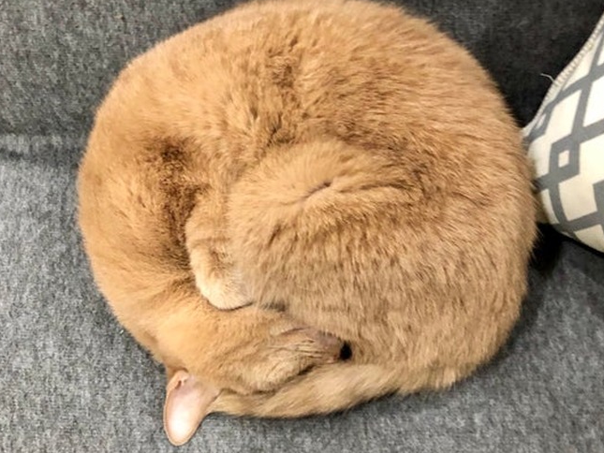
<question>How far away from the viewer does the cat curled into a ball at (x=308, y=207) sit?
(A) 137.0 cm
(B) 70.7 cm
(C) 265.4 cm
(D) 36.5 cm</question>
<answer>B</answer>
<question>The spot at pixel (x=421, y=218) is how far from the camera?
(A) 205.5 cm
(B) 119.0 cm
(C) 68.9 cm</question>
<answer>C</answer>
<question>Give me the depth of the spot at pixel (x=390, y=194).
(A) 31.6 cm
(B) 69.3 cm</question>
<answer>B</answer>
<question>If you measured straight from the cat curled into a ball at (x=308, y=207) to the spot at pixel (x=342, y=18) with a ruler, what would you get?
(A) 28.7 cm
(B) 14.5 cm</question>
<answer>B</answer>
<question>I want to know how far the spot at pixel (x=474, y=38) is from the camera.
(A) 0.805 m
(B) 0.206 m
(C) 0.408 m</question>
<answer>A</answer>
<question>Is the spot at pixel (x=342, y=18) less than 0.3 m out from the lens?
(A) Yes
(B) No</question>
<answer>B</answer>
